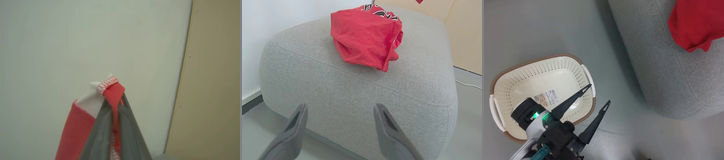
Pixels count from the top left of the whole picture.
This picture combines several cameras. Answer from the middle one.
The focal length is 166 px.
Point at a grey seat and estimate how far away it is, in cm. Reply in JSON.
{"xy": [342, 89], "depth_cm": 38.8}
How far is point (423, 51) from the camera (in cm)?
47.3
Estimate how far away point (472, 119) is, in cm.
84.4
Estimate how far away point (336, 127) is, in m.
0.438
